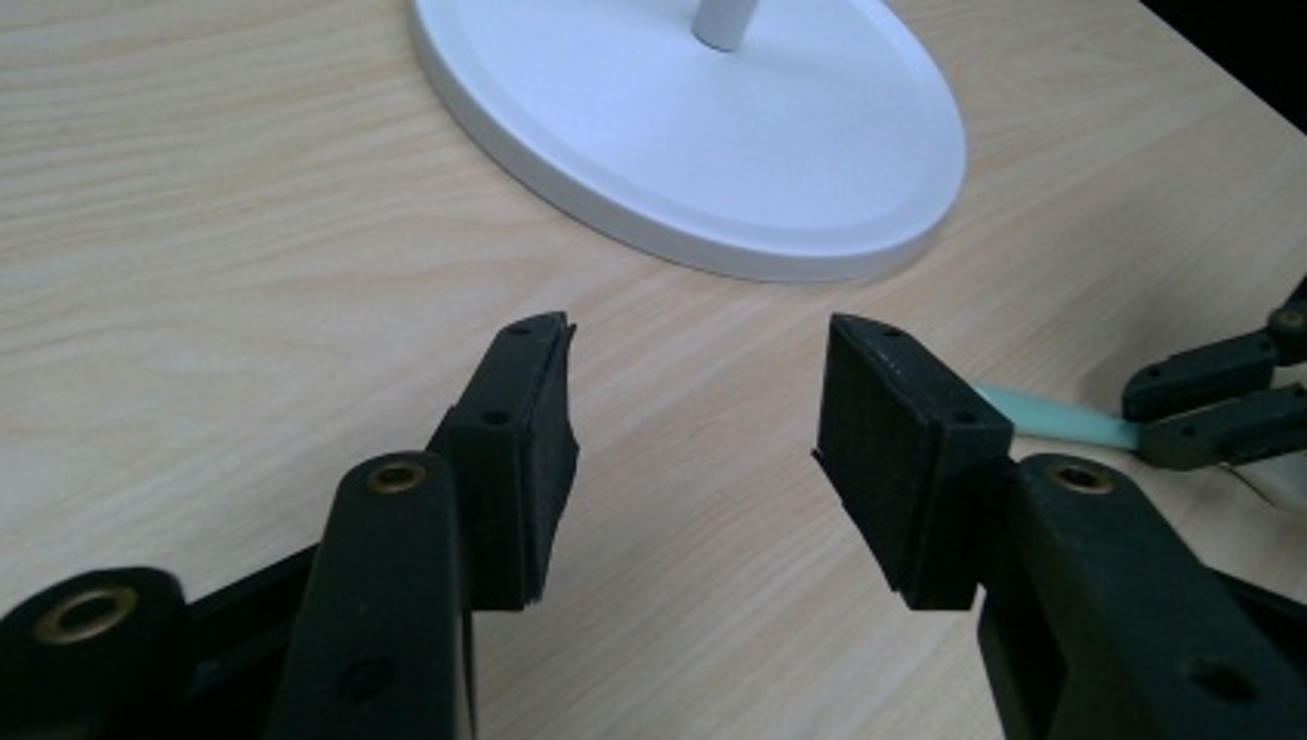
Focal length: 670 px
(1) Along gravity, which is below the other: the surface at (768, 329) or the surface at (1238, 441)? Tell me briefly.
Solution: It's the surface at (768, 329).
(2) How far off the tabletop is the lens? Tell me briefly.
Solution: It's 138 mm up.
